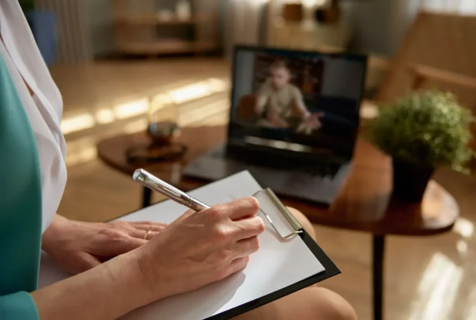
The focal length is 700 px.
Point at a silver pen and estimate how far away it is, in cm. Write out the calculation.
Pixel: (168, 190)
Edges: (134, 172), (209, 208)
Size in pixels = sqrt((209 - 134)^2 + (208 - 172)^2) = 83 px
Actual size: about 8.7 cm
Depth = focal length * actual size / size in pixels = 700 * 8.7 / 83 = 73.4 cm
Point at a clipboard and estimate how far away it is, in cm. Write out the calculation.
Pixel: (249, 278)
Edges: (38, 285), (321, 250)
Size in pixels = sqrt((321 - 38)^2 + (285 - 250)^2) = 285 px
Actual size: about 30.1 cm
Depth = focal length * actual size / size in pixels = 700 * 30.1 / 285 = 73.9 cm
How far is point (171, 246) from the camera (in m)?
0.693
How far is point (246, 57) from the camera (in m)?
1.080
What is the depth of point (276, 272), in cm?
74.4
